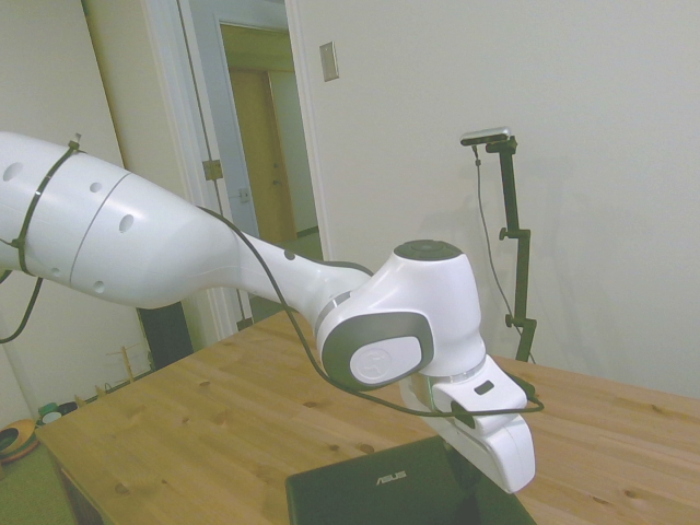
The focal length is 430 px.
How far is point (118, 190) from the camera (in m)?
0.333
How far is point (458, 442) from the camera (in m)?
0.486
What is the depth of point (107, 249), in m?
0.323
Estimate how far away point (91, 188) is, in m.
0.326
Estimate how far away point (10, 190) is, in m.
0.307
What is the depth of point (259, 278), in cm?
47.7
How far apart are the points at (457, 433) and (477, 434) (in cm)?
6.0
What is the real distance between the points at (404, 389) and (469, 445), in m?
0.124
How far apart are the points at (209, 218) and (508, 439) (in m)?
0.354
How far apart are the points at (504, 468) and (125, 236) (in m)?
0.398
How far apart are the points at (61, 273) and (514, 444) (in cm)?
42.7
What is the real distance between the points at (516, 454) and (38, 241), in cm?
45.1
